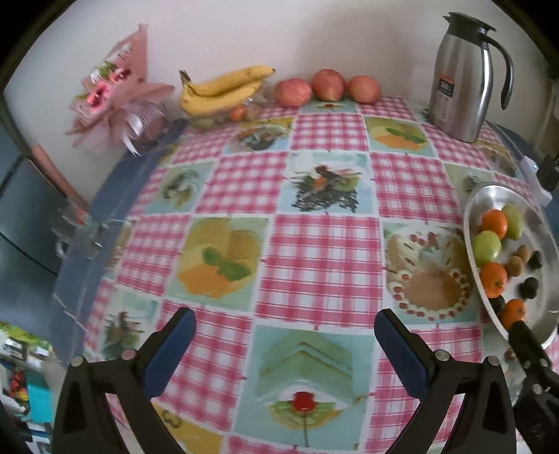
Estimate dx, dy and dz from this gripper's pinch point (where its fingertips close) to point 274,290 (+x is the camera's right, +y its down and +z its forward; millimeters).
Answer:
(-9, 10, 83)

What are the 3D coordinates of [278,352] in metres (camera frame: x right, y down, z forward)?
(-0.005, 0.099, 0.182)

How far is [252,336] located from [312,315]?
6.2cm

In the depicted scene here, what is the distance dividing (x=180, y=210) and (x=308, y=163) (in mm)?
205

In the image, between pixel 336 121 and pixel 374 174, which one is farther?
pixel 336 121

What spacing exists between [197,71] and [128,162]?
0.316 metres

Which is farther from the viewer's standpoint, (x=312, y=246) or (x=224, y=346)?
(x=312, y=246)

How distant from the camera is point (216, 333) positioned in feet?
0.658

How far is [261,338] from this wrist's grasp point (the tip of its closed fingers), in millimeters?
84

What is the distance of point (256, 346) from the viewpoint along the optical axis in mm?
188

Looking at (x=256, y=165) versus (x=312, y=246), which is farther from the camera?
(x=256, y=165)

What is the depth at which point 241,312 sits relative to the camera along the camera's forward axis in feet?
0.683

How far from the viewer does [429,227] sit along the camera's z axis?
0.693 ft

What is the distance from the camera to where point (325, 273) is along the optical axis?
21.2cm

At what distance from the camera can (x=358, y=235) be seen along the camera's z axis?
22.6 centimetres

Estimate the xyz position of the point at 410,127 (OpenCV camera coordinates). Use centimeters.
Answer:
(23.6, -21.9, 30.2)

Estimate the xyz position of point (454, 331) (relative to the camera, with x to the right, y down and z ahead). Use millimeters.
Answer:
(172, 86, 152)

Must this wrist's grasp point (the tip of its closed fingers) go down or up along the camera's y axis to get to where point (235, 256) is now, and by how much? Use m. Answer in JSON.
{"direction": "up", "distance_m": 0.023}

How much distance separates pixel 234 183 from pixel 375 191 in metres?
0.200

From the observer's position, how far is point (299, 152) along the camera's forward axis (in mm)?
310

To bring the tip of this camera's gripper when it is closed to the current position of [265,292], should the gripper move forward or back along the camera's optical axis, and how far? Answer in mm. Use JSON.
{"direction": "forward", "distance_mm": 83}

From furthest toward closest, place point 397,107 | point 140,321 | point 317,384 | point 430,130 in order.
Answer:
point 397,107 → point 430,130 → point 140,321 → point 317,384

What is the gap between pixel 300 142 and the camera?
320 millimetres

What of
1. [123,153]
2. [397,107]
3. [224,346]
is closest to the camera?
[224,346]

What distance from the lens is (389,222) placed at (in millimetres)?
225

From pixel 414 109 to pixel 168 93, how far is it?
1.784 feet

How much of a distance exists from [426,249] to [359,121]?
262 mm
